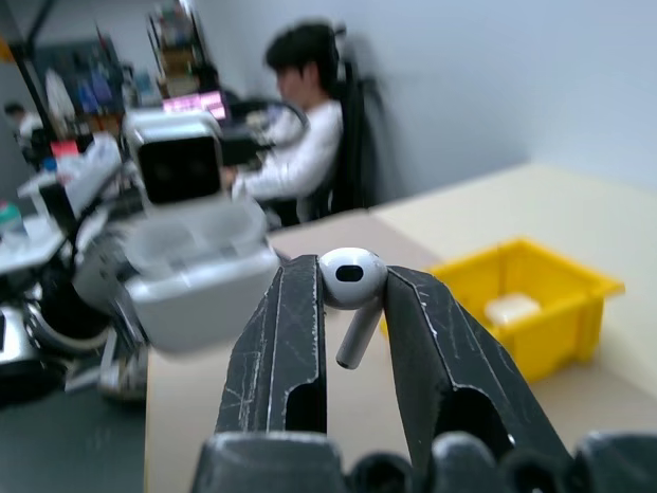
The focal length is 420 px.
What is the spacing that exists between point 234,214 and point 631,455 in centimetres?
13.8

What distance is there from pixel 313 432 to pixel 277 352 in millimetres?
12

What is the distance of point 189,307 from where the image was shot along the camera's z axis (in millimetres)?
145

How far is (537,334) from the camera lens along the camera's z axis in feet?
1.068

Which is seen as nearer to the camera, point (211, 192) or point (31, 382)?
point (211, 192)

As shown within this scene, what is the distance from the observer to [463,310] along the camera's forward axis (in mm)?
74

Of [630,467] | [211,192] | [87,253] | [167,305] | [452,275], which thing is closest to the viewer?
[630,467]

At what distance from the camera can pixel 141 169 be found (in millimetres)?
210

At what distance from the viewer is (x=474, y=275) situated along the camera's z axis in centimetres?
41.7

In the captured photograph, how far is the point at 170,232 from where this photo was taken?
0.500 ft

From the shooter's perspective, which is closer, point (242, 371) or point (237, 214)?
point (242, 371)

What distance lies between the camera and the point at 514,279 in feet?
1.409

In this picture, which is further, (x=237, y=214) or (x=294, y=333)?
(x=237, y=214)

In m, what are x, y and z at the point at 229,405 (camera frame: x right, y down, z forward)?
(-0.014, 0.022, 0.057)

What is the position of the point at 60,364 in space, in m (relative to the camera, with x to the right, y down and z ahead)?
(-0.214, 0.095, 0.328)

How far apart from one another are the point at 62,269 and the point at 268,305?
29.5 centimetres

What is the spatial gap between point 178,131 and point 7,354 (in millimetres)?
235

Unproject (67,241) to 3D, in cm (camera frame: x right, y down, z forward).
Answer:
(-18.8, -0.3, 29.6)

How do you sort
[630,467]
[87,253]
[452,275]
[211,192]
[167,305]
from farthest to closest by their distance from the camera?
1. [452,275]
2. [87,253]
3. [211,192]
4. [167,305]
5. [630,467]

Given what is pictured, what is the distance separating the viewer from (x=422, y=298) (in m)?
0.077

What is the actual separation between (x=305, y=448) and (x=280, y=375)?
0.045ft

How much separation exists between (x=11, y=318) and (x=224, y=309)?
27.4cm

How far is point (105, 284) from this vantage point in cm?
29.8
